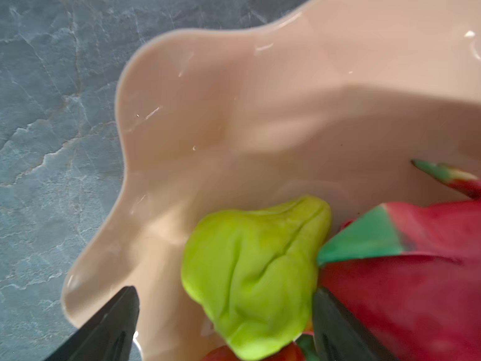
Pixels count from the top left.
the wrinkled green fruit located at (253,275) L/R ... right
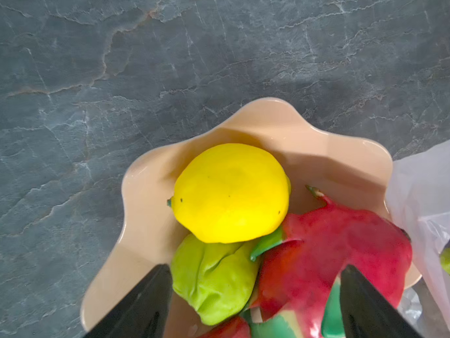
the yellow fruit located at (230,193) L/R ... left
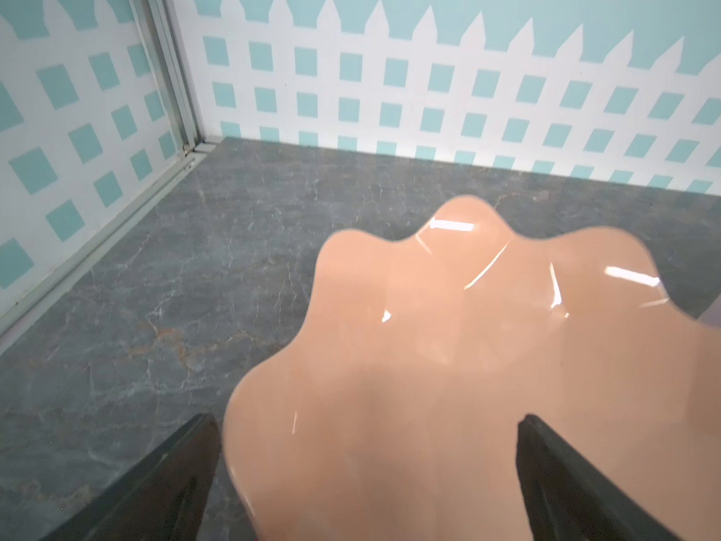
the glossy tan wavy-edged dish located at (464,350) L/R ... right
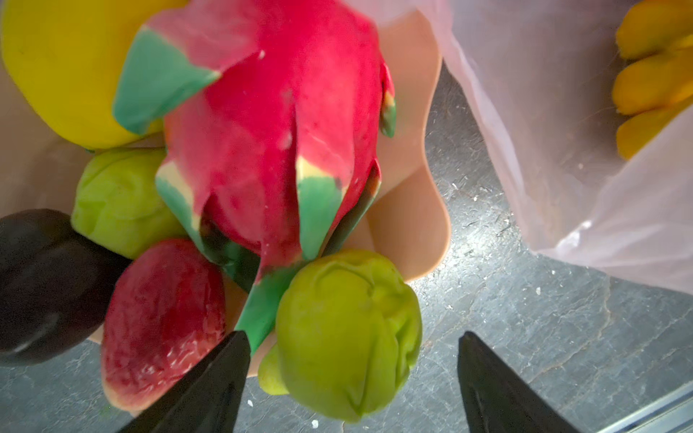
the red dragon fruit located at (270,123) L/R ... left
